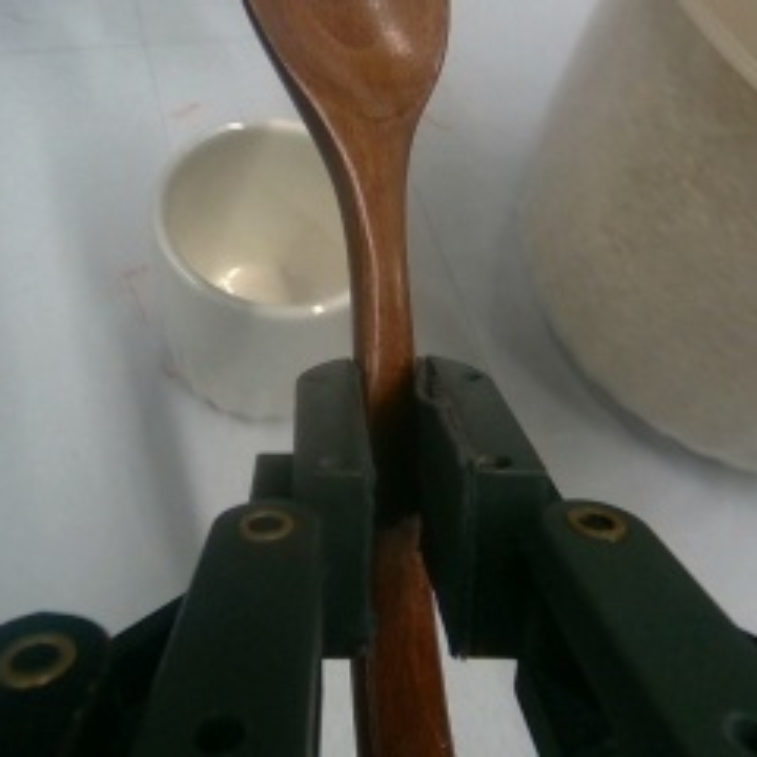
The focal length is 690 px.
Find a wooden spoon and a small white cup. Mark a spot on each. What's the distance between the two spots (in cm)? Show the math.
Wooden spoon: at (354, 48), depth ≈ 9.5 cm
Small white cup: at (250, 244), depth ≈ 22.3 cm
Difference in the image plane ≈ 2.9 cm
Depth difference = 22.3 - 9.5 = 12.8 cm
Total distance = √(difference in the image plane² + depth difference²) = √(2.9² + 12.8²) = 13.1 cm
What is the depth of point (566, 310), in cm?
22.0
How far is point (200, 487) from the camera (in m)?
0.21
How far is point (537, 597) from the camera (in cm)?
7.2
